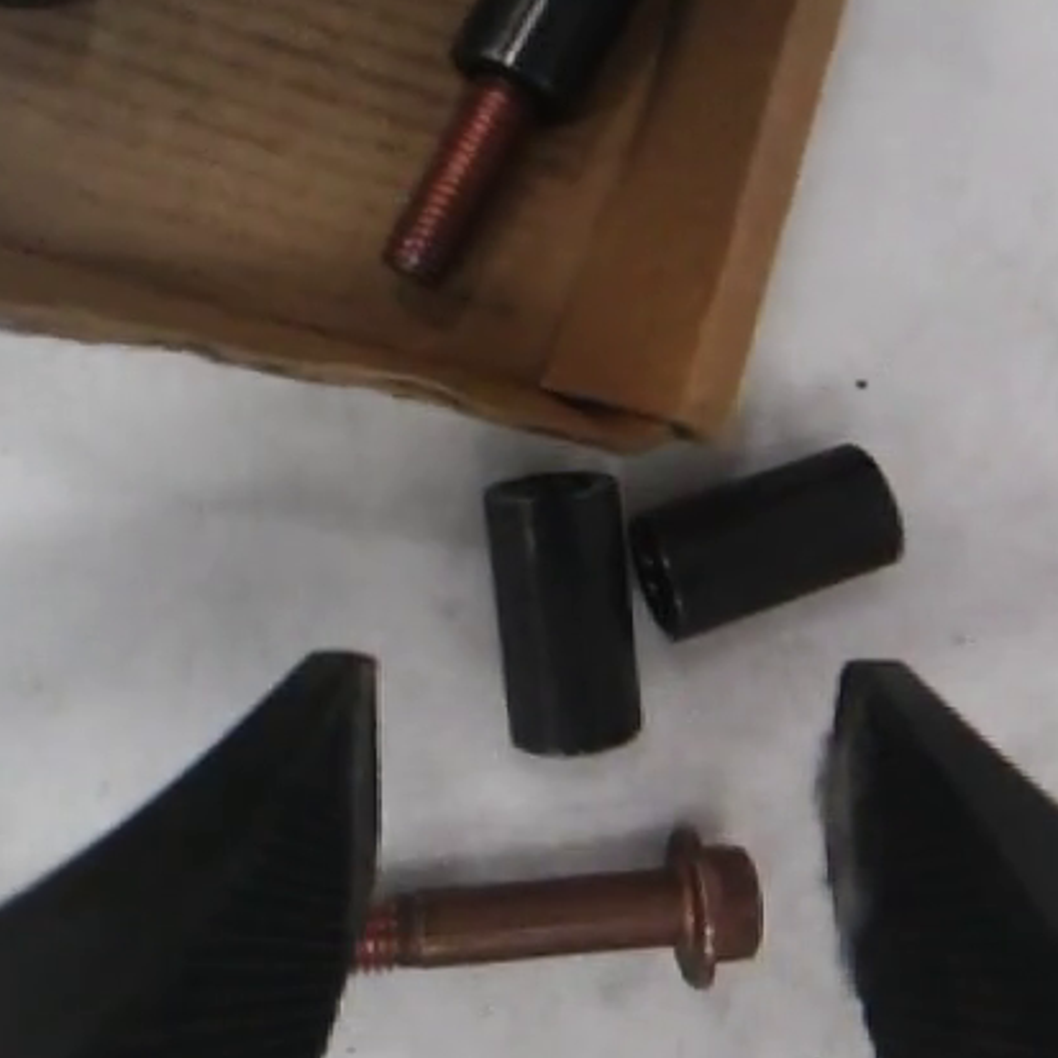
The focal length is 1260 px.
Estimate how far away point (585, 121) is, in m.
0.17
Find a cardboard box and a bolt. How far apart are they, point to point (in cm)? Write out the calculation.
Cardboard box: at (172, 160), depth ≈ 15.8 cm
Bolt: at (698, 908), depth ≈ 16.7 cm
Gap in the image plane ≈ 11.7 cm
Depth gap = 16.7 − 15.8 = 0.9 cm
Straight-line distance = √(gap in the image plane² + depth gap²) = √(11.7² + 0.9²) = 11.7 cm
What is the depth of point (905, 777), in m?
0.10
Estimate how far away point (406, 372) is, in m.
0.14
